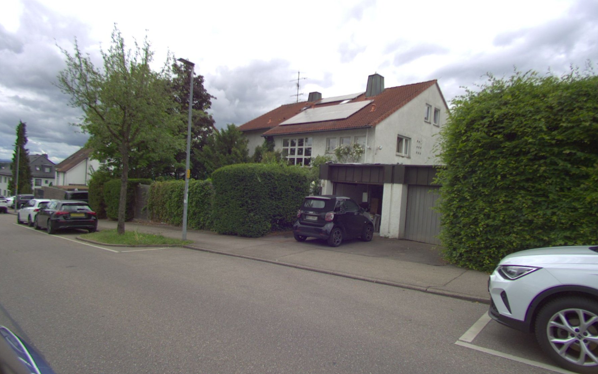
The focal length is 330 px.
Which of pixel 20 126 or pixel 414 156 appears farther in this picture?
pixel 20 126

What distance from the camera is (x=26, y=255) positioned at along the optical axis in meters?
9.13

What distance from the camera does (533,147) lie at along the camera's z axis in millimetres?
6640

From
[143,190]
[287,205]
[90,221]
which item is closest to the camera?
[287,205]

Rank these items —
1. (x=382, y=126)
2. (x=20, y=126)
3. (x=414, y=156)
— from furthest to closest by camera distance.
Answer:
1. (x=20, y=126)
2. (x=414, y=156)
3. (x=382, y=126)

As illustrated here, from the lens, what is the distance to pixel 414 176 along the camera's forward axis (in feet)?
40.5

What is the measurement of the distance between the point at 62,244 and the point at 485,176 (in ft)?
43.6

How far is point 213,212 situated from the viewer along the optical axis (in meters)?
13.6

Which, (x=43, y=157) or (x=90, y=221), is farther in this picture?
(x=43, y=157)

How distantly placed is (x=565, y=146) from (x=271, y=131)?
18728 mm

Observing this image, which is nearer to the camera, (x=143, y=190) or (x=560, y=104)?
(x=560, y=104)

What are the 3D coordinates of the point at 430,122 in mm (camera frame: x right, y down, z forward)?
(8654, -4159, 22298)

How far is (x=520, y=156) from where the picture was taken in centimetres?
702

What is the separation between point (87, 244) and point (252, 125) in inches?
743

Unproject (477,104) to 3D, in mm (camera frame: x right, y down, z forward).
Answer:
(4021, -1795, 7622)

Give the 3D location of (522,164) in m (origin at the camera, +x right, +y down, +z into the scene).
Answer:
(4.55, -0.46, 6.90)

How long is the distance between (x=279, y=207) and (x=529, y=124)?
8261 mm

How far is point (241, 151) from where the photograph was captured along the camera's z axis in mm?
23288

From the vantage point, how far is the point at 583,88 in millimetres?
6482

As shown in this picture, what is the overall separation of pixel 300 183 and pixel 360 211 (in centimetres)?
321

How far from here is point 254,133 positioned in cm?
2751

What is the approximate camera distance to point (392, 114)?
18.8 metres

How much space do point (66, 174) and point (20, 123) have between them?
12.7 m
